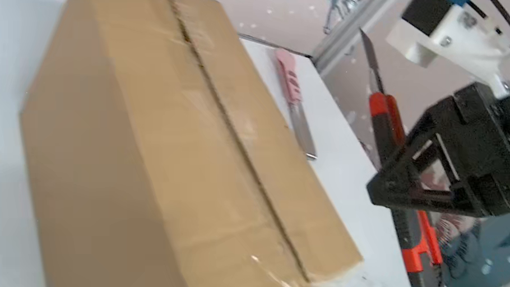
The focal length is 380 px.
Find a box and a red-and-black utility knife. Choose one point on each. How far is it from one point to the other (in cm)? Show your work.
Box: pixel (184, 209), depth ≈ 18.4 cm
Red-and-black utility knife: pixel (420, 247), depth ≈ 25.8 cm
Offset across the image ≈ 15.8 cm
Depth offset = 25.8 - 18.4 = 7.4 cm
Distance = √(offset across the image² + depth offset²) = √(15.8² + 7.4²) = 17.4 cm
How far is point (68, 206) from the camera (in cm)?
25.5
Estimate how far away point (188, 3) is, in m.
0.307
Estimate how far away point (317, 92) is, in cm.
75.1
